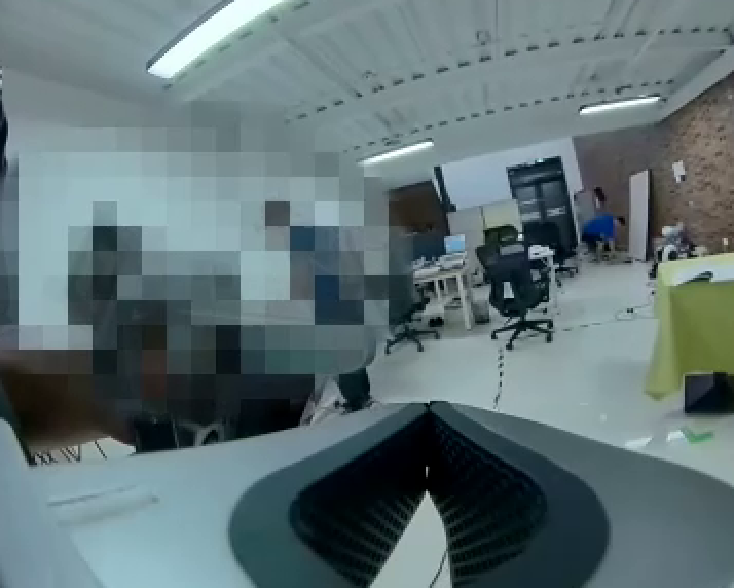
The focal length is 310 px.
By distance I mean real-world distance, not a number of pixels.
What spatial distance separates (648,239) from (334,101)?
234.82 inches

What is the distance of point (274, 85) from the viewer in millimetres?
2687

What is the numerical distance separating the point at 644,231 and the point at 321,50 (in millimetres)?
6121

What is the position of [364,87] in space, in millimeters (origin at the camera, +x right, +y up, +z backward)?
(-100, 2220, -2963)

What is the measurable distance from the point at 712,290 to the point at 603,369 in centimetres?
119.5

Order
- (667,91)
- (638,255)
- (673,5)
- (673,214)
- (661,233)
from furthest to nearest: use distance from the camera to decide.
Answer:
(638,255) > (661,233) > (673,214) > (667,91) > (673,5)

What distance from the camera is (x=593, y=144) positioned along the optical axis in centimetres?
503.0

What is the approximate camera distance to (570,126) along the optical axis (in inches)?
151.09

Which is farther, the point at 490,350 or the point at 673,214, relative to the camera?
the point at 673,214

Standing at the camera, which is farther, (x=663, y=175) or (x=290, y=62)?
(x=663, y=175)

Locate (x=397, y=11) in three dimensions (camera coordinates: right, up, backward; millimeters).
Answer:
(136, 2136, -1809)

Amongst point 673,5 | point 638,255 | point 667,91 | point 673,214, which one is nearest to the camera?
point 673,5

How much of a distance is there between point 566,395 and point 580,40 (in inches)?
132.66

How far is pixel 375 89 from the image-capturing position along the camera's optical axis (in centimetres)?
301.9

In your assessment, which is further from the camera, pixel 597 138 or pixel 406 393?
pixel 597 138

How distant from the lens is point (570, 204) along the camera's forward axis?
5303 mm

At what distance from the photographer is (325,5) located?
5.291ft

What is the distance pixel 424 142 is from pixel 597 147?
436.2 cm

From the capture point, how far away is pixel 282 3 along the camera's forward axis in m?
1.62

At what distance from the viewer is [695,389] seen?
1.10 m

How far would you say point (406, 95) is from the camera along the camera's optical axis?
9.823 feet

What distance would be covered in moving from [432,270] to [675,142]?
14.632ft

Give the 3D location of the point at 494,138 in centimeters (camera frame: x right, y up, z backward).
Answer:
(200.5, 251.6, -434.3)
